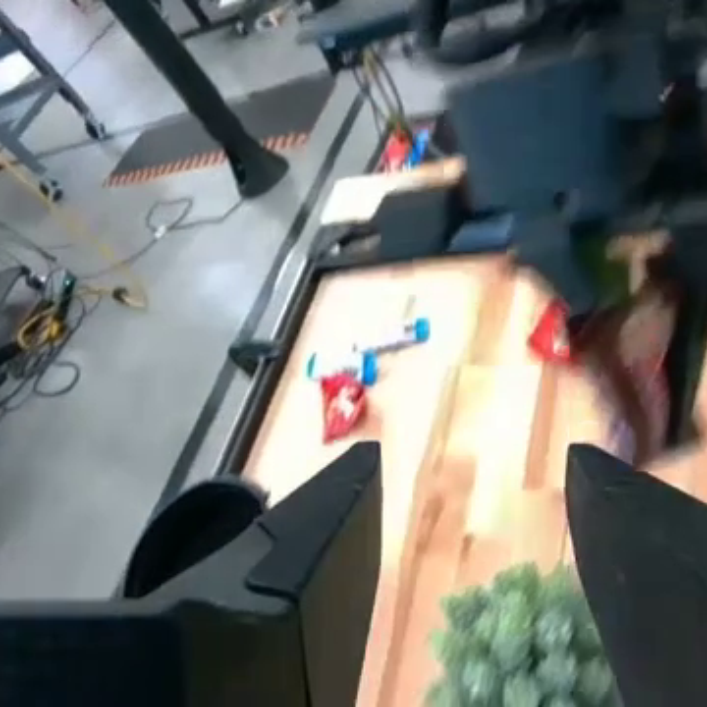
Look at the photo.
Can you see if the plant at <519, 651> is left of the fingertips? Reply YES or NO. NO.
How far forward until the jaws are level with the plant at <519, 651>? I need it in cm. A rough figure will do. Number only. 17
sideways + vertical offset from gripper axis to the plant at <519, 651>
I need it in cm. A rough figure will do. 4 right, 20 down
